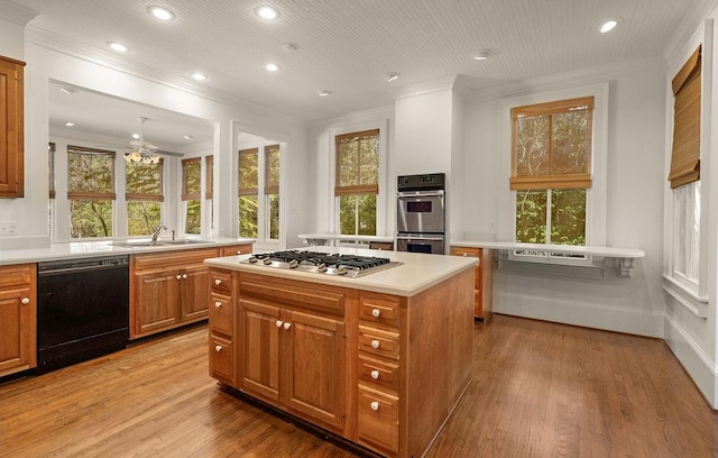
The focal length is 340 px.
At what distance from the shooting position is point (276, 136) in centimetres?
542

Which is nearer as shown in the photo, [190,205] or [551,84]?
[551,84]

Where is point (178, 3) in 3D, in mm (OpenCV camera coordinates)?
(-1362, -1701, 2602)

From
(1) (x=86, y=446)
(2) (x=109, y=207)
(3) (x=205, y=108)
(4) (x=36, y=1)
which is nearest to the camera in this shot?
(1) (x=86, y=446)

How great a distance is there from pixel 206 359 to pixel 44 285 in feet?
4.36

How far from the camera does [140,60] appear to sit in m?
3.54

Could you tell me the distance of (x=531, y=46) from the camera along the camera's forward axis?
10.8 feet

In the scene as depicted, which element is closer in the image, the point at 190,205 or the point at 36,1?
the point at 36,1

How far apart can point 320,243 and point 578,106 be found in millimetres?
3831

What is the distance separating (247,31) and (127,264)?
235 cm

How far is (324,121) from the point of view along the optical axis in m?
5.84

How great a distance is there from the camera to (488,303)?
410cm

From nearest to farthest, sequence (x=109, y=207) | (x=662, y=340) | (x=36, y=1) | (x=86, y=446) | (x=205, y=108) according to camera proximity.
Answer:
(x=86, y=446) → (x=36, y=1) → (x=662, y=340) → (x=205, y=108) → (x=109, y=207)

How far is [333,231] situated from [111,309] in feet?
11.1

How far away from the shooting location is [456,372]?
2162 mm

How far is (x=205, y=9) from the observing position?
268cm

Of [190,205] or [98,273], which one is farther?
[190,205]

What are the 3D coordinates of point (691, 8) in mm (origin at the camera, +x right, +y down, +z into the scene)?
(2522, -1671, 2607)

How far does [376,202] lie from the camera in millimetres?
5371

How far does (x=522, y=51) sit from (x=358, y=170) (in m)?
2.82

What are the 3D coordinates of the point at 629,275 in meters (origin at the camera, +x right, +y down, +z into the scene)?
(2.78, 0.48, 3.53)

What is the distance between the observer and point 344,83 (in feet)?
14.0

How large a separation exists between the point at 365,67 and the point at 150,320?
3.41 meters
